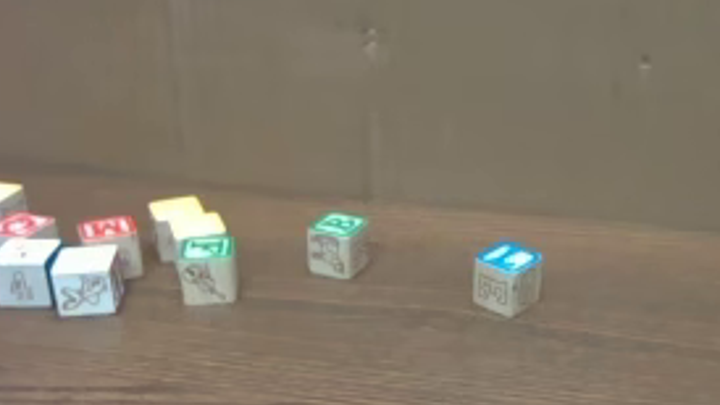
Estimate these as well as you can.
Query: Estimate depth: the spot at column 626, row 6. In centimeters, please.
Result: Close to 55.0 cm.
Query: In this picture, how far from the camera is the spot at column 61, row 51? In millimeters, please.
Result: The camera is 688 mm from the spot at column 61, row 51.
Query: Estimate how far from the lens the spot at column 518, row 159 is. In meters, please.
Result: About 0.612 m from the camera.
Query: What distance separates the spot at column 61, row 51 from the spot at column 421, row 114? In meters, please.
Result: approx 0.278 m
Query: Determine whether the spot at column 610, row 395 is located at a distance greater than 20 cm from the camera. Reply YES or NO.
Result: YES.
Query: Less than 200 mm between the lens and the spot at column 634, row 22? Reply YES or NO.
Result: NO.
